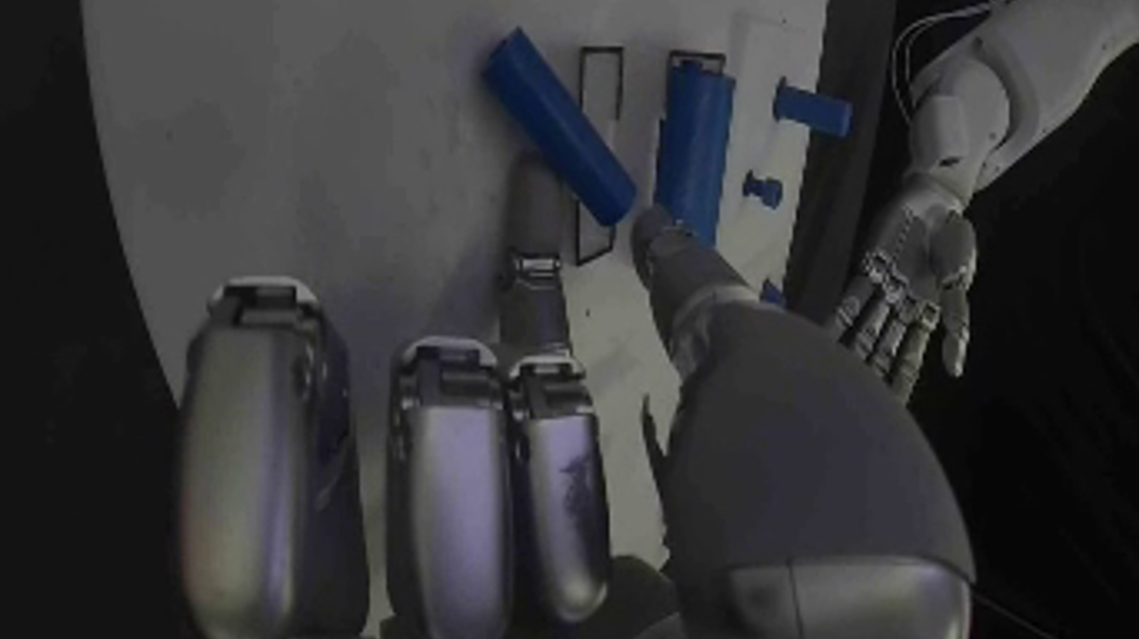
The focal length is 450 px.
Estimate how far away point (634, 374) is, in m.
0.222
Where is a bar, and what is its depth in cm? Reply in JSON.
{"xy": [561, 121], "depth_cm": 12.1}
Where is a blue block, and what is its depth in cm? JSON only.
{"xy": [694, 128], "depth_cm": 15.6}
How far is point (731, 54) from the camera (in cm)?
20.9
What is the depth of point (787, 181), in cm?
31.8
